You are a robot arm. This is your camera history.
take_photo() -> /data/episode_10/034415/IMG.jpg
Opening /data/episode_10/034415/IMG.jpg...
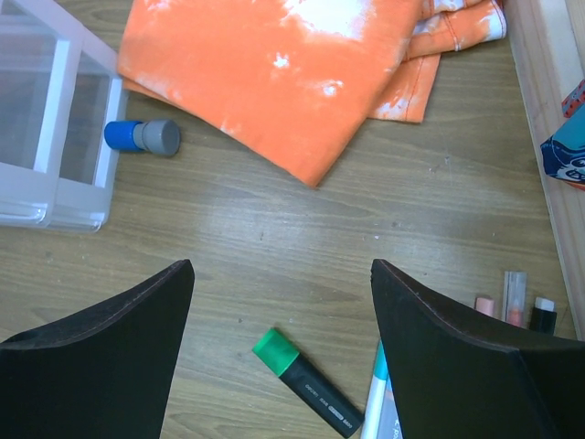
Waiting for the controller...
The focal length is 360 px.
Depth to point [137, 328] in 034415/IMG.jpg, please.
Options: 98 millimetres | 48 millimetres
98 millimetres
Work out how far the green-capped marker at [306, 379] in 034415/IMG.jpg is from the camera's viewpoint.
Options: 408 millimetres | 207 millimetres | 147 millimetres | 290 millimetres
290 millimetres
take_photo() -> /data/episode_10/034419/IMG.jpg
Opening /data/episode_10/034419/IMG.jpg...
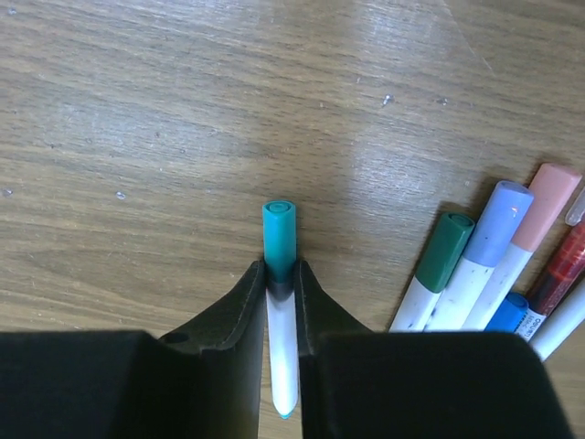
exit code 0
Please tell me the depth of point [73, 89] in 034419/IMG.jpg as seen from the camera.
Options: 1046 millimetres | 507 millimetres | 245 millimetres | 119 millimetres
119 millimetres
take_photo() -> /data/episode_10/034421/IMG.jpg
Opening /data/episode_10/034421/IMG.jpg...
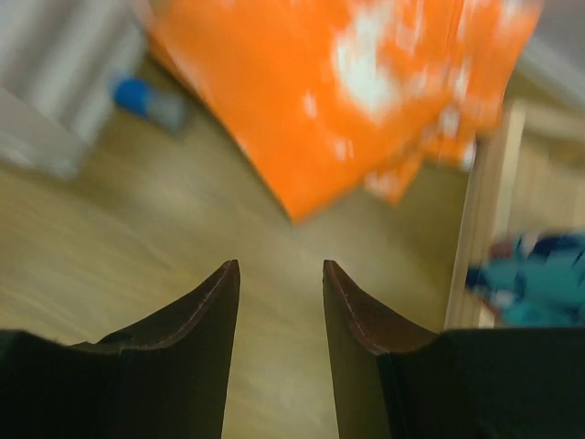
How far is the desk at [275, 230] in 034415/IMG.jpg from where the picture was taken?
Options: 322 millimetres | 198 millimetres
322 millimetres
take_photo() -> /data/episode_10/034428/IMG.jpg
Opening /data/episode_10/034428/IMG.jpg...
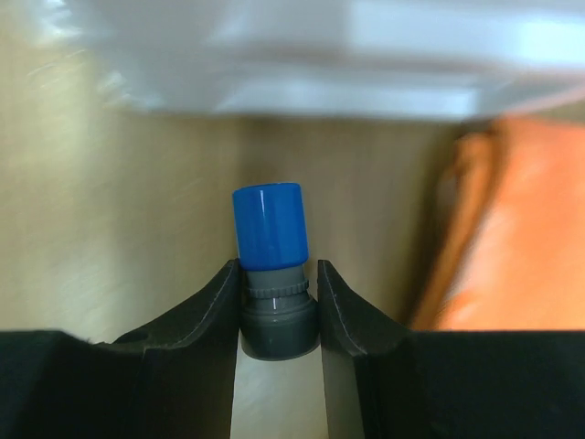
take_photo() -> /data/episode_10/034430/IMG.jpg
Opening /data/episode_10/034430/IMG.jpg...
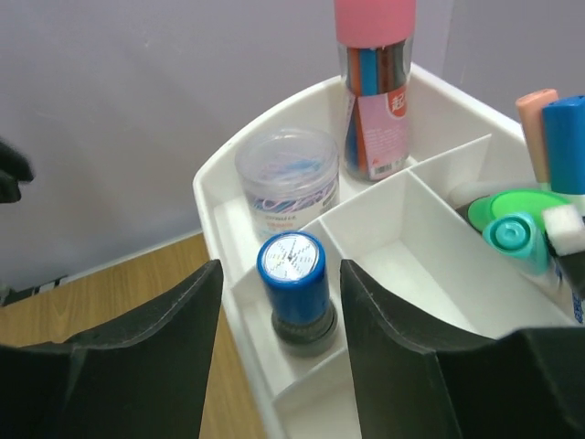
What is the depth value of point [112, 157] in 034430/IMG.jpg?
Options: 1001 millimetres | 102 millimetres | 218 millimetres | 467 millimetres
467 millimetres
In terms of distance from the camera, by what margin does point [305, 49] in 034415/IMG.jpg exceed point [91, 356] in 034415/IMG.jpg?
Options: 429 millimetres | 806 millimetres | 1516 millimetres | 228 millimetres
228 millimetres
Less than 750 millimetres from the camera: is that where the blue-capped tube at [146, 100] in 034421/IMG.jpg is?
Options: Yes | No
Yes
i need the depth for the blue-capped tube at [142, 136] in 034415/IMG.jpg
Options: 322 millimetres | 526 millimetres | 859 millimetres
322 millimetres
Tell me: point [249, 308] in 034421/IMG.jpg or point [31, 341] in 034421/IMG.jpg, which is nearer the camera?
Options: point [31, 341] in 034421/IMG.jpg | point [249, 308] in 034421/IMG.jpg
point [31, 341] in 034421/IMG.jpg
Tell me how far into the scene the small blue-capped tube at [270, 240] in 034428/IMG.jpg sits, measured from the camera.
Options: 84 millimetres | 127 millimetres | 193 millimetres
127 millimetres
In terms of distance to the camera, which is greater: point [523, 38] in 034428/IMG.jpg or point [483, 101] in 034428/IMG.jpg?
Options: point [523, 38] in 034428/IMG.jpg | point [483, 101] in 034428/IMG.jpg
point [523, 38] in 034428/IMG.jpg
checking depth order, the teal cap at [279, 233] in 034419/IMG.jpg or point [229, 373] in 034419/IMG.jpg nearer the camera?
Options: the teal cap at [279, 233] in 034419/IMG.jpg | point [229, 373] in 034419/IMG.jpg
point [229, 373] in 034419/IMG.jpg
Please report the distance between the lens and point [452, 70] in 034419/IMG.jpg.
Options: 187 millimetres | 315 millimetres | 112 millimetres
112 millimetres
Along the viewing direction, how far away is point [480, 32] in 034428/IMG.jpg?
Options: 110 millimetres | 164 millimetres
164 millimetres
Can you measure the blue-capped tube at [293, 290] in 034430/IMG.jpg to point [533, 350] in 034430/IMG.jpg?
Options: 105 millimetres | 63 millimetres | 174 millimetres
105 millimetres
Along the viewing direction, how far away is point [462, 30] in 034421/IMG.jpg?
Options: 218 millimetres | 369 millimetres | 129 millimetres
369 millimetres
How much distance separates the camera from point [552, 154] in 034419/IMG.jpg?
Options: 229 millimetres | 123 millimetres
123 millimetres
